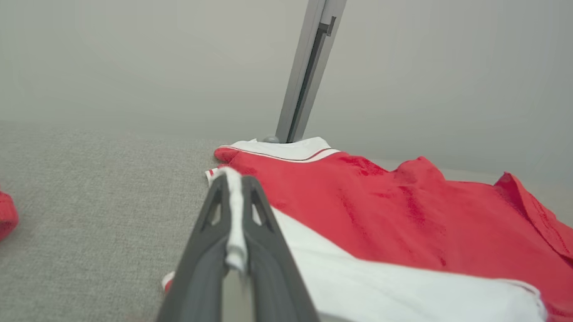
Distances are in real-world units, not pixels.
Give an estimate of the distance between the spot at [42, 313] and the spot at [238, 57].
53.5 cm
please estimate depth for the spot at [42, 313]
15.9 cm
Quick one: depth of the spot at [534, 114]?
76.2 cm
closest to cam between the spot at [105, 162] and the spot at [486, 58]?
the spot at [105, 162]
